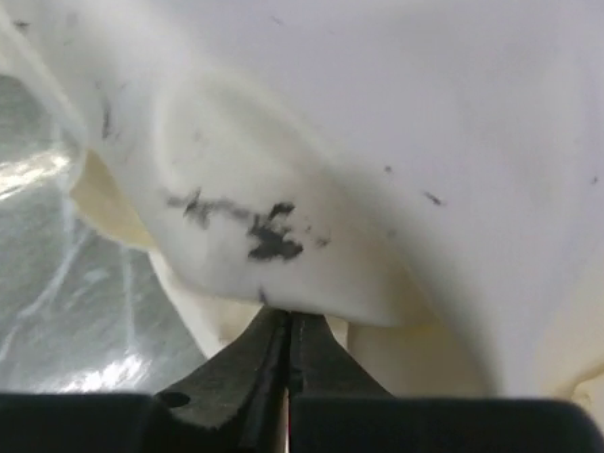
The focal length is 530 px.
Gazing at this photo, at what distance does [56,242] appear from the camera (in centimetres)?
21.0

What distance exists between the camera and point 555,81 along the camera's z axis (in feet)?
0.622

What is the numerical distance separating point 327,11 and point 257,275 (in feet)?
0.275

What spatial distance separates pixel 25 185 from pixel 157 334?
0.078 meters

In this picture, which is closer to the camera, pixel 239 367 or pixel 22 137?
pixel 239 367

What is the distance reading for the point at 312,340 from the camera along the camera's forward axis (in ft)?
0.340

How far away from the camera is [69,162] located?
0.677 ft

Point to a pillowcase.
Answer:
[438,92]

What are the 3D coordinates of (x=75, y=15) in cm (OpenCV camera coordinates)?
(-5.5, -5.2, 13.1)

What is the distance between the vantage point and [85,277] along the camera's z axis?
8.42 inches

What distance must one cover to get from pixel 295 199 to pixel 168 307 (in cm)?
11.6

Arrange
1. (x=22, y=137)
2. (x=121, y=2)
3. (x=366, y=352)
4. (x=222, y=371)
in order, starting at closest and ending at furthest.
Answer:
(x=222, y=371)
(x=121, y=2)
(x=366, y=352)
(x=22, y=137)

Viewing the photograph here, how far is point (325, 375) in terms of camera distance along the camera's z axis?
8.6 centimetres

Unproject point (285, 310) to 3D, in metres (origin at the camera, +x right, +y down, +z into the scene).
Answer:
(-0.004, 0.020, 0.125)

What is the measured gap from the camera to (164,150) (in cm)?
12.4

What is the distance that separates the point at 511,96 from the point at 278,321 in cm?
12.0

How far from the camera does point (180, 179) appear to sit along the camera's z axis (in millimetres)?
123

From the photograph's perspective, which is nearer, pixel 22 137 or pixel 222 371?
pixel 222 371
